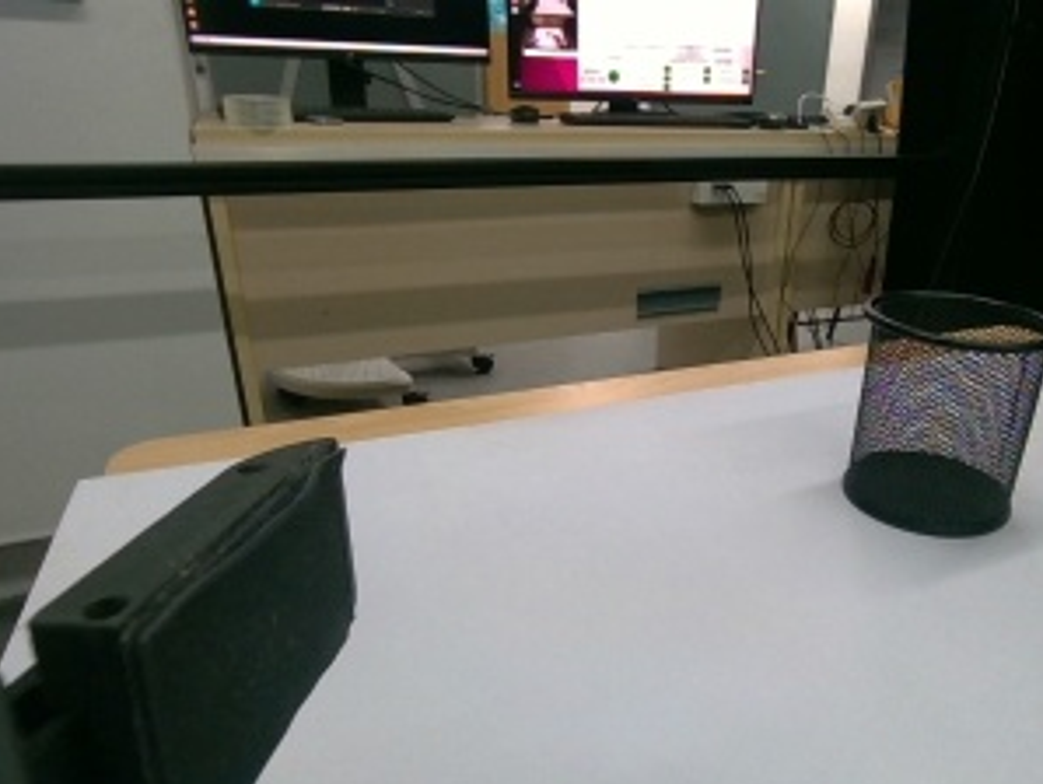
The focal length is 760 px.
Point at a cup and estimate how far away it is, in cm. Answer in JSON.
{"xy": [960, 344], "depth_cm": 32.3}
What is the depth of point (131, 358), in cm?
127.0
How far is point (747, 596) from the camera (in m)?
0.316
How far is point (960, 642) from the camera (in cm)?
29.1
